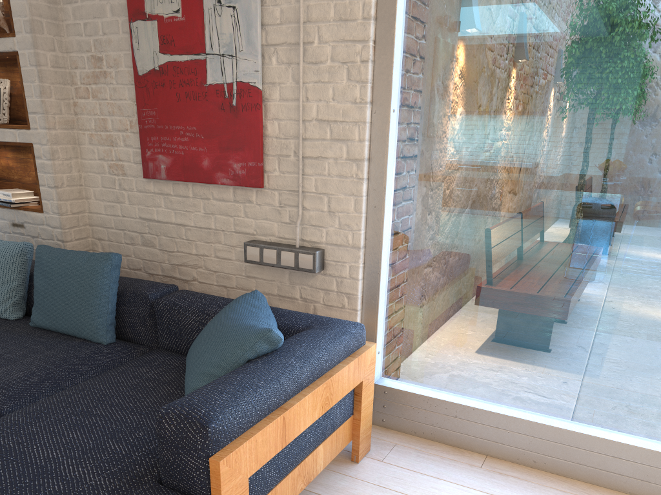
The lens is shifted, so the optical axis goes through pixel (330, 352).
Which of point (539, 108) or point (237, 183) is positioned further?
point (237, 183)

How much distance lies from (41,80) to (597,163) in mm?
2676

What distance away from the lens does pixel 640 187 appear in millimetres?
2027

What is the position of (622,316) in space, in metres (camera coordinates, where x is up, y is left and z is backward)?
(0.14, -1.14, -2.19)

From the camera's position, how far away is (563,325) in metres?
2.31

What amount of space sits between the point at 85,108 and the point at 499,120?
2176 millimetres

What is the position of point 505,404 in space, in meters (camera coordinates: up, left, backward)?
(-0.24, -0.79, -2.53)

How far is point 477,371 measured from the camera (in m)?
2.55

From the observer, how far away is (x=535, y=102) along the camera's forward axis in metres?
2.10

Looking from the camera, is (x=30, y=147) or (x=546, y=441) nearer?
(x=546, y=441)

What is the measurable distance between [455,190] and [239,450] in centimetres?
143

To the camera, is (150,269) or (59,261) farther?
(150,269)

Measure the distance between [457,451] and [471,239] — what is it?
97 cm

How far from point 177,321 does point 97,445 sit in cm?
87

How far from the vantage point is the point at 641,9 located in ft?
6.12

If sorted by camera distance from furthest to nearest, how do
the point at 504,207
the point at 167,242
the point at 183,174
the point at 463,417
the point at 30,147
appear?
the point at 30,147 > the point at 167,242 > the point at 183,174 > the point at 463,417 > the point at 504,207

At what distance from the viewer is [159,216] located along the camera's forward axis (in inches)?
119

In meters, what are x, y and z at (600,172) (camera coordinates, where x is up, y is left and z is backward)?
(0.66, -0.99, -2.07)

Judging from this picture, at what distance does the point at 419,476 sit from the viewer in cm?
242

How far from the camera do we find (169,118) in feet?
8.98

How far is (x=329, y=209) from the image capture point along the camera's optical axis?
8.29 ft

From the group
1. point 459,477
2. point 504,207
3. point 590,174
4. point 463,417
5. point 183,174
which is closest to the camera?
point 590,174

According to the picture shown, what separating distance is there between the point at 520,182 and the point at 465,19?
64cm
